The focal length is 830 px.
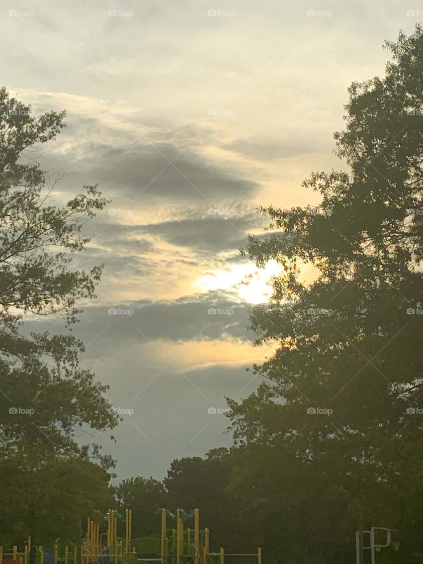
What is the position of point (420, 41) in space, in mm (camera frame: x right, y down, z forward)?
(5677, -6533, 22447)

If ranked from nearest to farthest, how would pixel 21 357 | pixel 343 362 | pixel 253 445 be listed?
pixel 343 362 → pixel 21 357 → pixel 253 445

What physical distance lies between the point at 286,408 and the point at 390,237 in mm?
11279

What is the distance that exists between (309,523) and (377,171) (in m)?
19.8

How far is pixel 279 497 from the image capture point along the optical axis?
34872mm

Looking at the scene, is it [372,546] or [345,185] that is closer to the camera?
[345,185]

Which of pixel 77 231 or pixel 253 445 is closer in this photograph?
pixel 77 231

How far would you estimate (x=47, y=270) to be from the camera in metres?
25.6

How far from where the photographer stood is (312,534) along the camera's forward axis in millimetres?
38028

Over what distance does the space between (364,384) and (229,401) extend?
1933cm

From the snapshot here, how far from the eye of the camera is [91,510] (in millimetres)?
33459

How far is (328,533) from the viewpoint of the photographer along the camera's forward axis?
122ft

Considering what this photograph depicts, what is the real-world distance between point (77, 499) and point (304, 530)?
11.4m

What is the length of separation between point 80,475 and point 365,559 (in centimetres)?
4028

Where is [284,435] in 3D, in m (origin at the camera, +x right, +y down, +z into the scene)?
(3.03, 6.37, 34.34)

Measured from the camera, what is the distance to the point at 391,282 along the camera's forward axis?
20723mm

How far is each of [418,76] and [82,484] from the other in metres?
20.4

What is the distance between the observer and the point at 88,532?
5251cm

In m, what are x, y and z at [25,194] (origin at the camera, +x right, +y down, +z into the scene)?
(-5.97, -2.79, 26.47)

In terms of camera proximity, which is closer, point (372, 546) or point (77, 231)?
point (77, 231)

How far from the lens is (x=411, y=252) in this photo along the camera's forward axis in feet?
68.8

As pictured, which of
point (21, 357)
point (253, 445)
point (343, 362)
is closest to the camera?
point (343, 362)

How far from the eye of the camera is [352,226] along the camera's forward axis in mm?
21301
